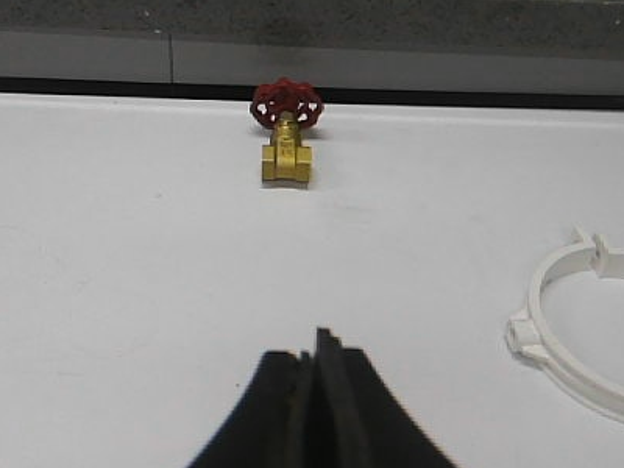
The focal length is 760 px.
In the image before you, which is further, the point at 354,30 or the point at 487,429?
the point at 354,30

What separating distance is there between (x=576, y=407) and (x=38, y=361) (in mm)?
286

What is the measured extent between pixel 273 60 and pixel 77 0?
14.6cm

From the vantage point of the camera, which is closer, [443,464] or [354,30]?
[443,464]

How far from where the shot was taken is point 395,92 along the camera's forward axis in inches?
23.92

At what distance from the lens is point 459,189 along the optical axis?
53.7cm

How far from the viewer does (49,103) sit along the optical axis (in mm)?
578

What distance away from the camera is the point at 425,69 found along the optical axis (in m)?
0.592

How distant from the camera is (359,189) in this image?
0.530 m

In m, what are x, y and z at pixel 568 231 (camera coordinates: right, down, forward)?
(0.171, -0.002, 0.513)

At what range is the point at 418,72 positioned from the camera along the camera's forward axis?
59.5cm

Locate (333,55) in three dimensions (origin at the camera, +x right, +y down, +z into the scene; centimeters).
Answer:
(1.6, -13.6, 58.0)

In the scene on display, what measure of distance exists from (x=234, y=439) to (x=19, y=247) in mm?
413

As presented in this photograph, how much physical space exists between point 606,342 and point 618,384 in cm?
2.9

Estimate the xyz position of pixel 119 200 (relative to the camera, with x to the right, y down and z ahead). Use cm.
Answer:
(-12.7, -2.2, 50.5)

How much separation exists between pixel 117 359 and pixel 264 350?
0.259 ft

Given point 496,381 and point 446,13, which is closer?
point 496,381

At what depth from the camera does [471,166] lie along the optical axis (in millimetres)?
557

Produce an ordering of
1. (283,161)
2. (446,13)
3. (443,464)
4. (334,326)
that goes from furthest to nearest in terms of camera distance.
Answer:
(446,13)
(283,161)
(334,326)
(443,464)

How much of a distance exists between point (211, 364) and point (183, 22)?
267mm

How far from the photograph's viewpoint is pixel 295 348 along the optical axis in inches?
16.82

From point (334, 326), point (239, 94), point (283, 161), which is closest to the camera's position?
point (334, 326)

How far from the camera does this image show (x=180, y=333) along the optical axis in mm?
428
